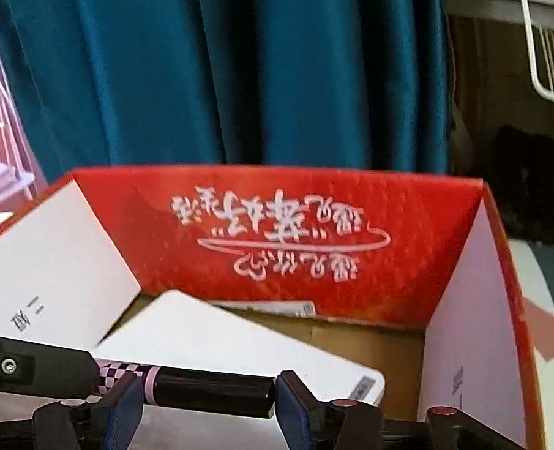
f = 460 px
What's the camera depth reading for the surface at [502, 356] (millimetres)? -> approximately 157 mm
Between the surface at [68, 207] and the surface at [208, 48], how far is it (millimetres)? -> approximately 221 mm
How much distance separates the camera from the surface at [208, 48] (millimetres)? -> approximately 436 mm
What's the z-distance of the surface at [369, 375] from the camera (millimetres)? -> approximately 245 mm
